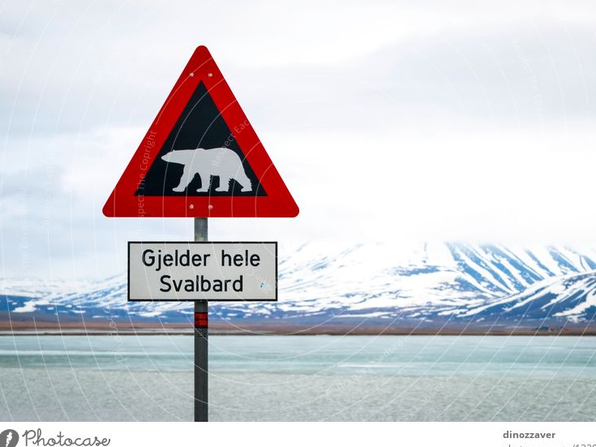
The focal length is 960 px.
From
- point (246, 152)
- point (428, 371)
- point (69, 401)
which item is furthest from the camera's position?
point (428, 371)

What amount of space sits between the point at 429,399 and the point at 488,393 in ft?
8.08

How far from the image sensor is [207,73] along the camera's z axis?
217 inches

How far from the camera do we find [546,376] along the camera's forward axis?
111ft

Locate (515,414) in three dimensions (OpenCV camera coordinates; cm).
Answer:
(394, 346, 1734)

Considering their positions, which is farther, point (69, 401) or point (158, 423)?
point (69, 401)

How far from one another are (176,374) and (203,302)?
1087 inches

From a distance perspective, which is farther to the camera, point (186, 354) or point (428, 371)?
point (186, 354)

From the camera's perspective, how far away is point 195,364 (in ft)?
18.4

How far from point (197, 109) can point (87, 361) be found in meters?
42.0

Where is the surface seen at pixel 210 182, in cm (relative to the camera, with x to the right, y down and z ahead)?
(-50, -23, 542)

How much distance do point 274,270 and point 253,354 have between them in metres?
51.8

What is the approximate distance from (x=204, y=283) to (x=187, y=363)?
39997 millimetres

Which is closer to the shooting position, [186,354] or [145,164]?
[145,164]

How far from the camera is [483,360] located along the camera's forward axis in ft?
209

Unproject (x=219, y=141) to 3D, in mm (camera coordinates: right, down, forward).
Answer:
(-446, -464, 5430)

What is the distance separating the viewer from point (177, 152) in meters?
5.44

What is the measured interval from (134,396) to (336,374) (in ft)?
50.8

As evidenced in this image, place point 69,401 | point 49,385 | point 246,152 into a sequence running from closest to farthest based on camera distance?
1. point 246,152
2. point 69,401
3. point 49,385

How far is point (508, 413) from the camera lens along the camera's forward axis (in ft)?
57.3

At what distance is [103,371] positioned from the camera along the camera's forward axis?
106 ft

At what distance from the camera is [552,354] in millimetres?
79618

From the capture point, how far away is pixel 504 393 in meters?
22.6
